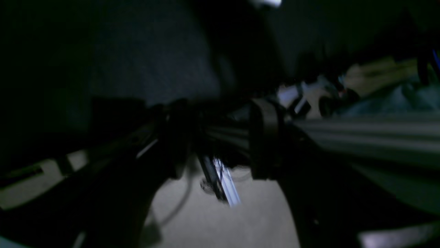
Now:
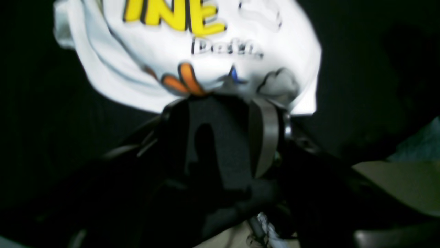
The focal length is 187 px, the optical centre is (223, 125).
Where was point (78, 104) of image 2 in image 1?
out of view
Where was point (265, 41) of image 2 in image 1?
out of view
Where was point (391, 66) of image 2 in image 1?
out of view
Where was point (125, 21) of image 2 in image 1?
out of view
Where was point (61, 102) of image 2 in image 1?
out of view
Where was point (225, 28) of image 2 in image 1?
out of view
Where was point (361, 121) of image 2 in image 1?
[322, 36]
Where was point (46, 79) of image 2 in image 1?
out of view
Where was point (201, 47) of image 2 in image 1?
out of view
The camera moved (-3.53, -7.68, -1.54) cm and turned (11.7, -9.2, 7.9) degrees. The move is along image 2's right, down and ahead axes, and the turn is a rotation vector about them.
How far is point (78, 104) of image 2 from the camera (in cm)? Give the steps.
Match in image 1: out of view, so can't triangulate
Estimated depth ≈ 21.9 cm
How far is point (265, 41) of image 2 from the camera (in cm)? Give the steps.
Match in image 1: out of view, so can't triangulate
Estimated depth ≈ 19.4 cm
